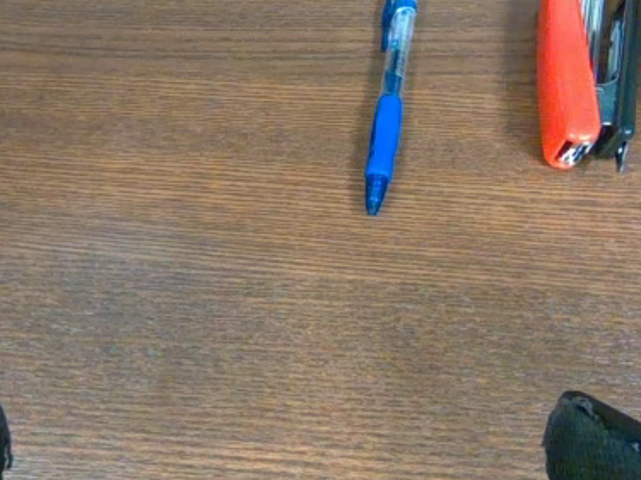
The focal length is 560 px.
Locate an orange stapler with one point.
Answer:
[578, 69]
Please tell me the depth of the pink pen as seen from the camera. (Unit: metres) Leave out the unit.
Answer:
Pink pen not visible
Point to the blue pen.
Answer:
[387, 91]
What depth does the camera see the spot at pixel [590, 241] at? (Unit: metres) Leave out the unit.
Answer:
0.224
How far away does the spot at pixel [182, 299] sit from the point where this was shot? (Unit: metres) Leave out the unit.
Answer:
0.213
